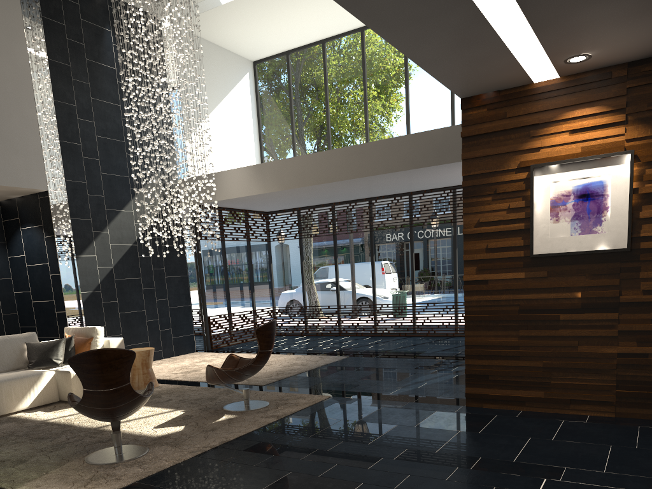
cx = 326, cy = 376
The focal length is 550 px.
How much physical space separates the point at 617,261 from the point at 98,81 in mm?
8166

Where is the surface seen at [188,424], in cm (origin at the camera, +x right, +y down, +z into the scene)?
(-133, 46, 530)

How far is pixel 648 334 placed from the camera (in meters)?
4.46

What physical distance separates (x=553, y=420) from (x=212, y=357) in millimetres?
6525

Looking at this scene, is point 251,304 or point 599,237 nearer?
point 599,237

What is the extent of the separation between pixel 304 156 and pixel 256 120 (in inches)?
148

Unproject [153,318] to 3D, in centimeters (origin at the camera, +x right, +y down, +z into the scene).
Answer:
(-308, -103, 979)

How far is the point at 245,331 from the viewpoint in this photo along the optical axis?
11818mm

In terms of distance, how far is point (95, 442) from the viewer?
4.89 meters

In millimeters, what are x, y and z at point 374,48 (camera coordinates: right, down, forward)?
(916, -6254, 10457)

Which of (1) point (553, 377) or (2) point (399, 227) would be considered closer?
(1) point (553, 377)

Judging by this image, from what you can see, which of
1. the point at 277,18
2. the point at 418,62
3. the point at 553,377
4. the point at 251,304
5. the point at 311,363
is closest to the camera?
the point at 418,62

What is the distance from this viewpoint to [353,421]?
5067 millimetres

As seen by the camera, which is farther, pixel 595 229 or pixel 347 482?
pixel 595 229

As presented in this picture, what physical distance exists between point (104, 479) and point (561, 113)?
15.0 feet

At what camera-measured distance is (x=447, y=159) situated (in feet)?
25.9

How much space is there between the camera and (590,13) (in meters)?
3.31

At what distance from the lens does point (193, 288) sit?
1060 cm

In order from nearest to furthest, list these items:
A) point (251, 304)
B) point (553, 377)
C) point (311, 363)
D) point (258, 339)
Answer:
point (553, 377), point (258, 339), point (311, 363), point (251, 304)

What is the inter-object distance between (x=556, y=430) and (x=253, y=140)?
9957 mm

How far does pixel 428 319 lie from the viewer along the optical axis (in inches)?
428

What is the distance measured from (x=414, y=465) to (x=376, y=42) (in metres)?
9.56

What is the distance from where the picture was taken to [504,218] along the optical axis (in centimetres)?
484
